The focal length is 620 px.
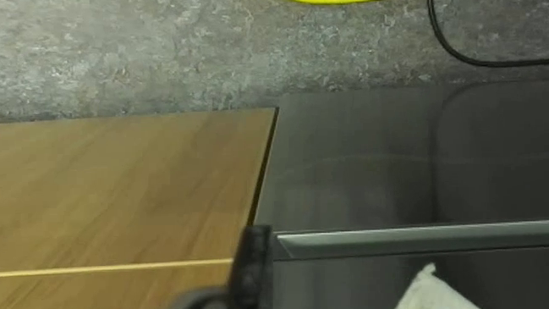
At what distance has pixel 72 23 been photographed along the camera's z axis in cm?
100.7

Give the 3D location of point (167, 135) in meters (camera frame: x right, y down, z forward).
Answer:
(-0.128, -0.022, 0.765)

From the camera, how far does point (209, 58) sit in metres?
1.006

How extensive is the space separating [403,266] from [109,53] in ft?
2.667

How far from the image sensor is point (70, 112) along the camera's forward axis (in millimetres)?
1041

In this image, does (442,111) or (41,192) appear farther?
(442,111)

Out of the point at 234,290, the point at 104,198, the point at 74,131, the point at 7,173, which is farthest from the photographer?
the point at 74,131

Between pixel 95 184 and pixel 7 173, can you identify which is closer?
pixel 95 184

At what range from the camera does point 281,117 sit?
754 mm

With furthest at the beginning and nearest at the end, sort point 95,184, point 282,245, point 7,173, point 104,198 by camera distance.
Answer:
point 7,173 → point 95,184 → point 104,198 → point 282,245

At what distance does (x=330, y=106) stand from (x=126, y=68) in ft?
1.303

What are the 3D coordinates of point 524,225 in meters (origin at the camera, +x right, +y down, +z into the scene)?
(0.137, 0.039, 0.330)

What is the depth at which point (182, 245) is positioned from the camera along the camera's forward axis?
39.9 cm

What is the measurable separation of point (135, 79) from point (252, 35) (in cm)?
20.2

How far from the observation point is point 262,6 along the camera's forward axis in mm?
981

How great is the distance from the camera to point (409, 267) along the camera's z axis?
0.301 metres

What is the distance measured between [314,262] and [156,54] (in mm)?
763

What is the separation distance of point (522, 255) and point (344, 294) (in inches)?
3.79

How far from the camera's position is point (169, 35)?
1001mm

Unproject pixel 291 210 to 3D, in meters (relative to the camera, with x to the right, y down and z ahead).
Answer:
(0.011, 0.035, 0.390)

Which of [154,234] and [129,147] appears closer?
[154,234]

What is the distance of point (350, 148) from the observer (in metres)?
0.544

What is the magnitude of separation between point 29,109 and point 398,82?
0.604 meters
